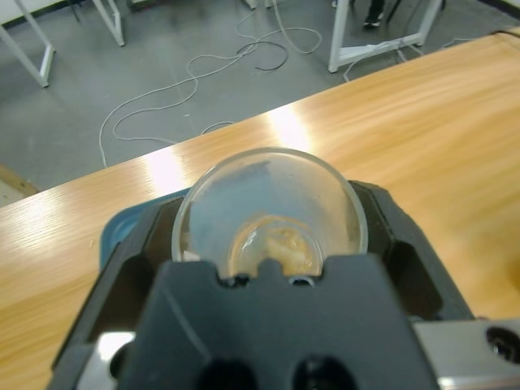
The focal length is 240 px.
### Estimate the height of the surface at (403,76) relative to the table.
Approximately 0.0 cm.

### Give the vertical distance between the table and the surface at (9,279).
Approximately 0.0 cm.

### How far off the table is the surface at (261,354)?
Approximately 19.5 cm.

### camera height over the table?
Approximately 24.3 cm.

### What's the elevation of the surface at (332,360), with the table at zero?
Approximately 19.4 cm.

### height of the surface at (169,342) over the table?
Approximately 19.5 cm.

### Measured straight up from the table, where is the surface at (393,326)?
Approximately 19.2 cm.

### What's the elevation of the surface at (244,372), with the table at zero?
Approximately 19.4 cm.

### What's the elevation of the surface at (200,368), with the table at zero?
Approximately 19.6 cm.

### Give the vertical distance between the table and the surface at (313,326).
Approximately 19.3 cm.

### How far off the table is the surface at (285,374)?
Approximately 19.6 cm.

